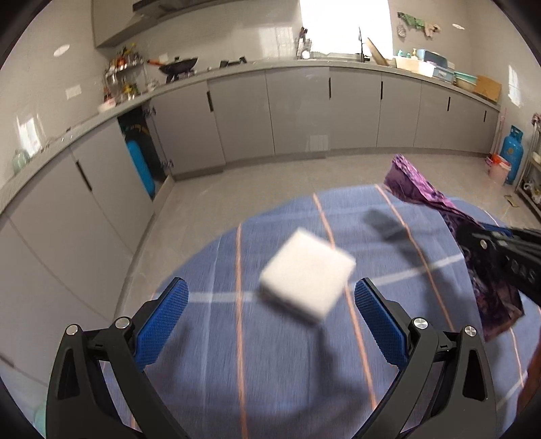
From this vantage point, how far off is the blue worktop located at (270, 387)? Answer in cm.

11.2 cm.

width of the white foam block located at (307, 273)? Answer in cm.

5.9 cm.

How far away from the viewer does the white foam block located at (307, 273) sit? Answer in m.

0.148 m.

